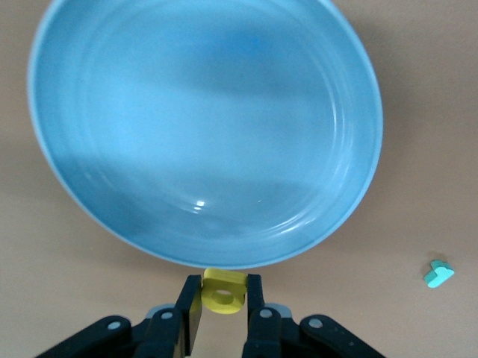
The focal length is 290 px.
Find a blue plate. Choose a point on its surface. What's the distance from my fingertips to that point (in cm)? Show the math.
Where the fingertips would meet: pixel (223, 291), depth ≈ 16.4 cm
Blue plate: pixel (211, 127), depth ≈ 18.3 cm
Forward = object depth − fingertip depth = 18.3 − 16.4 = 1.9 cm
Right of the fingertips ≈ -0.8 cm
Down from the fingertips ≈ -9.7 cm
Total distance = √(forward² + right² + down²) = √(1.9² + (-0.8)² + (-9.7)²) = 9.9 cm
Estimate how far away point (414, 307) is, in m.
0.274
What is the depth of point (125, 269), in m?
0.277
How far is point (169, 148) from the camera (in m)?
0.193
